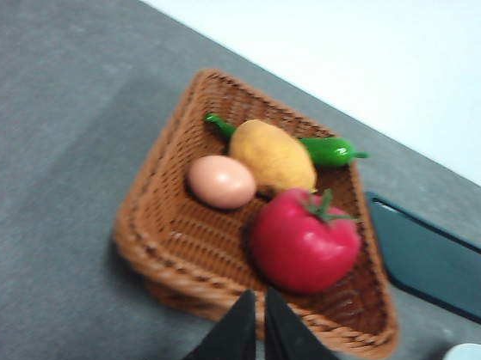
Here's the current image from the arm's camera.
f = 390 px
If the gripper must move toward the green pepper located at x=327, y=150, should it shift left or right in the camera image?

Right

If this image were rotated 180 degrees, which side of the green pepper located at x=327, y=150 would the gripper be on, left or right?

Right

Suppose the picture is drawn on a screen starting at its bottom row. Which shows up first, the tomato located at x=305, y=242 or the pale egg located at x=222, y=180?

The tomato

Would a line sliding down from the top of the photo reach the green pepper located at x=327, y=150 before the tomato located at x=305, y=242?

Yes

